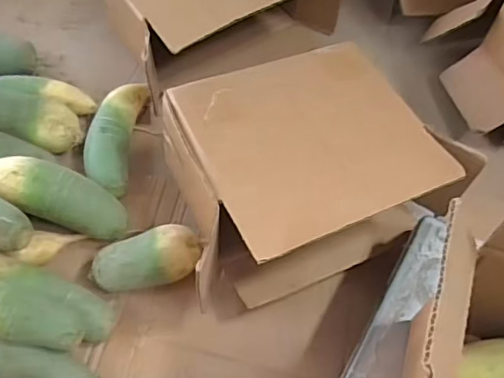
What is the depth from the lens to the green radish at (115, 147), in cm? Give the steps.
Edge pixels: (143, 83), (115, 196)
True size parallel to the image plane ≈ 16.2 cm
Size in the image = √((143 - 115)² + (196 - 83)²) = 116 px
Focal length ≈ 540 px
Distance from the camera = focal length × true size / size in the image = 540 × 16.2 / 116 = 75.4 cm
